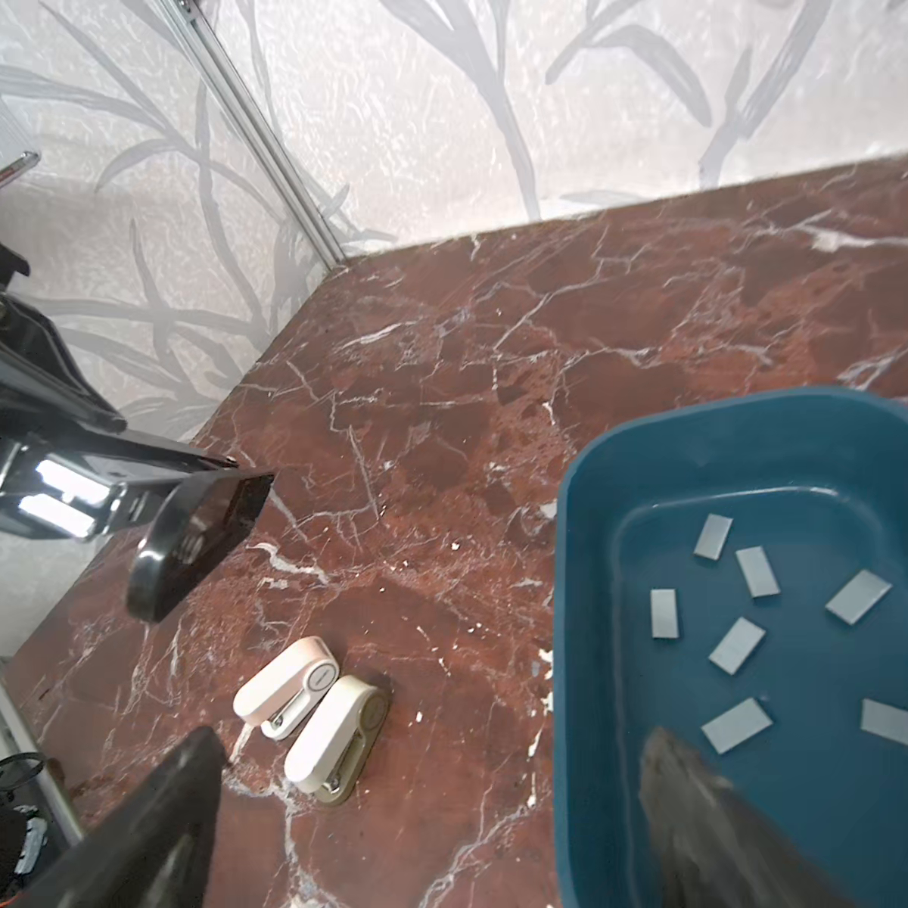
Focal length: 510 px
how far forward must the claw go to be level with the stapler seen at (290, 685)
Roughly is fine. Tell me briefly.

Roughly 18 centimetres ahead of the tips.

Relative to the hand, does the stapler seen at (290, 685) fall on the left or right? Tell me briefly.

left

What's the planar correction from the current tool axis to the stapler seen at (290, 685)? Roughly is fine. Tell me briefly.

You'd move 9 centimetres left and 19 centimetres down.

